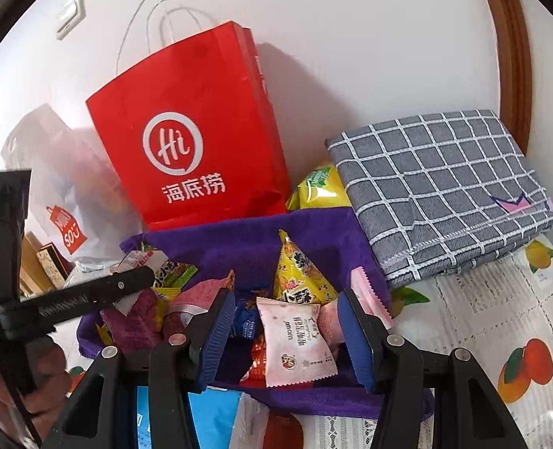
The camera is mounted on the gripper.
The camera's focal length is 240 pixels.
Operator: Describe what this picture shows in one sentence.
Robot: Black gripper fingers reach over a purple bin of assorted packets on a patterned tabletop, with a red bag behind it and a grey checked cloth to the right.
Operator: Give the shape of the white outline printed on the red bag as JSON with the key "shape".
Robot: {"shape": "circle"}
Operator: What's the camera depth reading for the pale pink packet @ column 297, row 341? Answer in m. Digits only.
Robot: 0.151
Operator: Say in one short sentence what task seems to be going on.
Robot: The gripper seems to be picking packets out of a bin or putting them into it.
